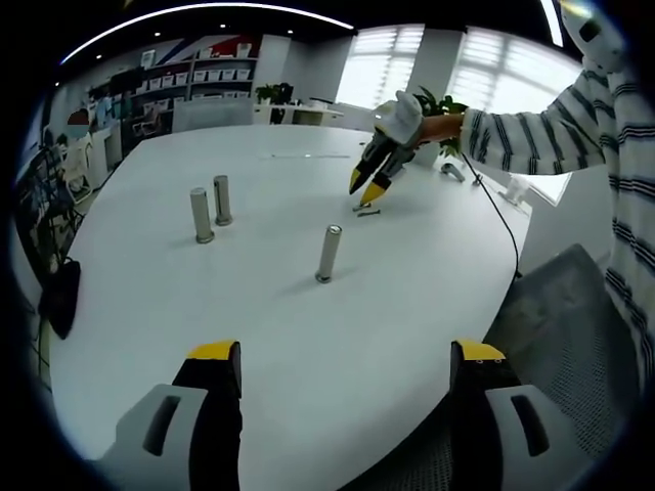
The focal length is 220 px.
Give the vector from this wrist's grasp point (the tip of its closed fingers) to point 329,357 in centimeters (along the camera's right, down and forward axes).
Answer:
(-1.4, 3.0, 4.9)

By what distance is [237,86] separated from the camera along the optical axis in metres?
3.23

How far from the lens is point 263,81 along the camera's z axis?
3.46m

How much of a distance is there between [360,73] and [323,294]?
413.9 centimetres

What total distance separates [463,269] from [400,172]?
188mm

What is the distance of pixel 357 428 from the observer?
120 millimetres

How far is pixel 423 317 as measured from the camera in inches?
8.59

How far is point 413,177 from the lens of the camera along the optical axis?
2.139ft

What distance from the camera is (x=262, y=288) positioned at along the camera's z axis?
202mm

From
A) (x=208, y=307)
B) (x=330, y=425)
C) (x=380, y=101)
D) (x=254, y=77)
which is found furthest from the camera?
(x=254, y=77)

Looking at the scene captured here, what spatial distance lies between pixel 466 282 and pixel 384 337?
6.90 inches

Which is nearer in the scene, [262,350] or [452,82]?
[262,350]

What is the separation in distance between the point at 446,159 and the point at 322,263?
1516 mm

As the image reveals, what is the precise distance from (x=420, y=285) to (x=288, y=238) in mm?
177

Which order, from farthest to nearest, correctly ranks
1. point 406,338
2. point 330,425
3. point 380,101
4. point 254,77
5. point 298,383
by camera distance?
point 254,77 > point 380,101 > point 406,338 > point 298,383 > point 330,425

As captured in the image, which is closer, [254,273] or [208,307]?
[208,307]

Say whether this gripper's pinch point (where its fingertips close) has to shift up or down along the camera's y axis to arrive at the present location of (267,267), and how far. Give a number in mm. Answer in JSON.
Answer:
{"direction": "up", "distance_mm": 40}

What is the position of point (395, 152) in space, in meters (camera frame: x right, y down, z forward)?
(0.088, -0.160, 0.324)

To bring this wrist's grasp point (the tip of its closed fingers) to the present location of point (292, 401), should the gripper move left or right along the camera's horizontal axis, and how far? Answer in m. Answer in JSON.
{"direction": "left", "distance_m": 0.040}

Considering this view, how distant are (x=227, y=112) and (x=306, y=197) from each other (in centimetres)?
88.2

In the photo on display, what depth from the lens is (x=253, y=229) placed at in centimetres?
26.9

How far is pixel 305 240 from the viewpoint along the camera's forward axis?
0.28m

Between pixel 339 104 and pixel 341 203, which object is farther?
pixel 339 104

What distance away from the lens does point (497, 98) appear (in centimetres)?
146.6

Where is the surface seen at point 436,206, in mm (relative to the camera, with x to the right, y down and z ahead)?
(234, -109, 493)

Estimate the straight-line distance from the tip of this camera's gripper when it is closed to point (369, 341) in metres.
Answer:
0.08

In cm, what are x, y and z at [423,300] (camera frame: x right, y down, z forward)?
(9.6, 5.9, 23.8)
